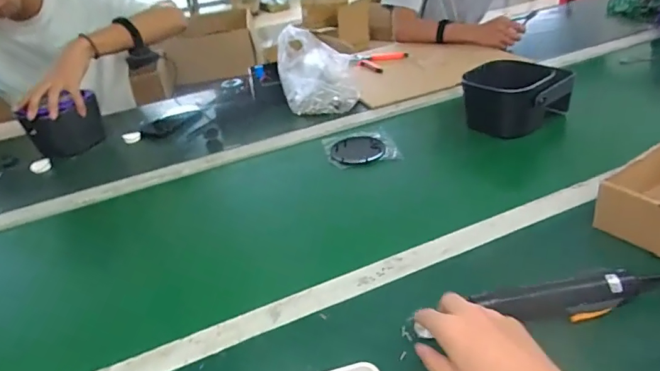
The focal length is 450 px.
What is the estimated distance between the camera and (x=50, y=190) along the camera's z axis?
3.010 ft

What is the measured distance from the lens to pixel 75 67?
931 mm

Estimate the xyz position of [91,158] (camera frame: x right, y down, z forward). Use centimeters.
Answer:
(-51.4, -5.8, 95.9)

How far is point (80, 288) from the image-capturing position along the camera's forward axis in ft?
2.744

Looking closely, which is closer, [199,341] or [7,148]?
[199,341]

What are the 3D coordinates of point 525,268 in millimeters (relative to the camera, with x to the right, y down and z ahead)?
(235, 99, 536)

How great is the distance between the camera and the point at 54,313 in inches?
32.67

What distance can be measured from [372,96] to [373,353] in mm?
708

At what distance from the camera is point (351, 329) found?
0.490m

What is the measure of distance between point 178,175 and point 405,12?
88.4 centimetres

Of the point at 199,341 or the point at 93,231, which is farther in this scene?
the point at 93,231

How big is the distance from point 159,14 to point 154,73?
2.104 ft

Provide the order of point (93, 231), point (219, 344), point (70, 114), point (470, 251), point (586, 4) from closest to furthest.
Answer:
point (219, 344)
point (470, 251)
point (93, 231)
point (70, 114)
point (586, 4)

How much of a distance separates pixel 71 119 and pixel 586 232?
3.110 feet

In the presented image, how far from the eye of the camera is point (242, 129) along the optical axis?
3.333 ft

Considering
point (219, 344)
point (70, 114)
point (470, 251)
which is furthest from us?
point (70, 114)

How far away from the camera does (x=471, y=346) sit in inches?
14.02

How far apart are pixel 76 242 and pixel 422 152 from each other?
66.9 centimetres

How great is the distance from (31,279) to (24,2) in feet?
2.352

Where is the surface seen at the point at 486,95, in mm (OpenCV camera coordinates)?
(290, -167, 826)

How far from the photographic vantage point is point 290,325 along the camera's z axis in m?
0.507

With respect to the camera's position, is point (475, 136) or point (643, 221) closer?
point (643, 221)

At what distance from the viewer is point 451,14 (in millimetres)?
1448
